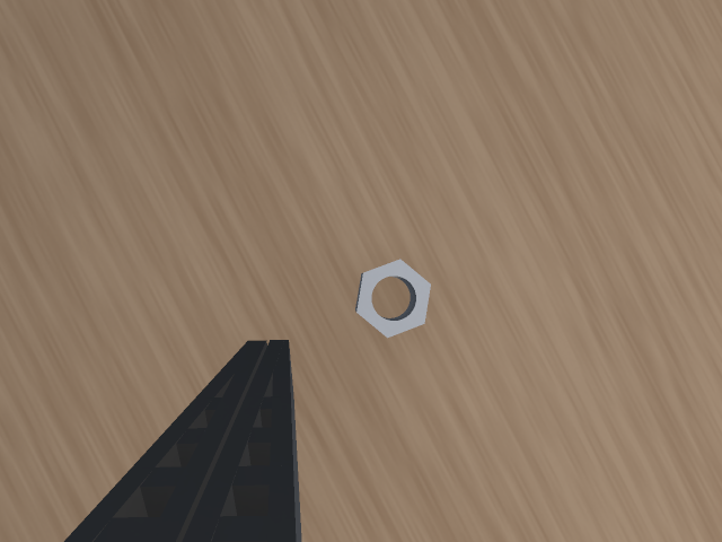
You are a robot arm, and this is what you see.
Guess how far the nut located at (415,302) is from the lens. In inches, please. approx. 4.1 inches
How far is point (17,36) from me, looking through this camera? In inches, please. approx. 4.3 inches
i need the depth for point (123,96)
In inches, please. approx. 4.3 inches
